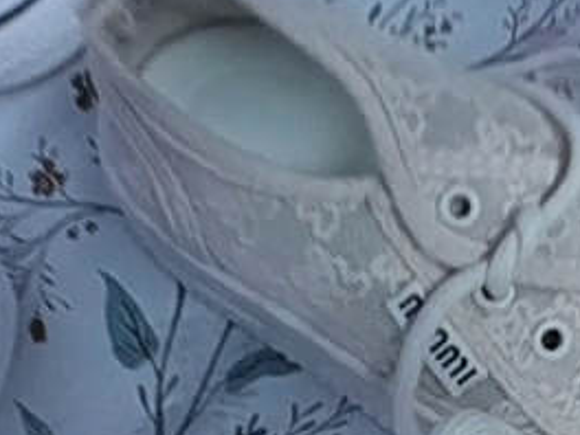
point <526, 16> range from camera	23.3 cm.
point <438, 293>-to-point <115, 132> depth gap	2.7 cm.
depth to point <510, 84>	16.3 cm.
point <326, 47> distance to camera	15.8 cm.
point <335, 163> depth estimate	16.0 cm.
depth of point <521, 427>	14.6 cm.
